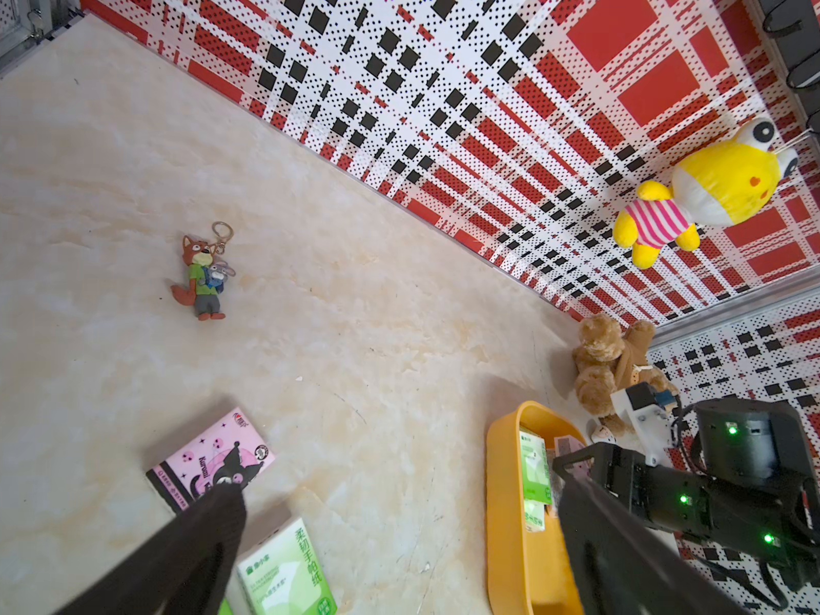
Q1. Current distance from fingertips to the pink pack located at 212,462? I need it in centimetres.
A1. Approx. 22.6cm

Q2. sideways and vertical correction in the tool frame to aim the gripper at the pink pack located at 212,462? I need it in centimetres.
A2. 14.2cm left; 13.0cm down

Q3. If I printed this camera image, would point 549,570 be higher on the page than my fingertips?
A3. No

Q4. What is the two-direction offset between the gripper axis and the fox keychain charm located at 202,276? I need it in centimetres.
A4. 18.5cm left; 3.6cm down

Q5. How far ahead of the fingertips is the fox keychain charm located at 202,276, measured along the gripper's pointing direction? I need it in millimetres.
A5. Approx. 236mm

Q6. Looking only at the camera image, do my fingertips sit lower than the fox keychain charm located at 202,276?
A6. Yes

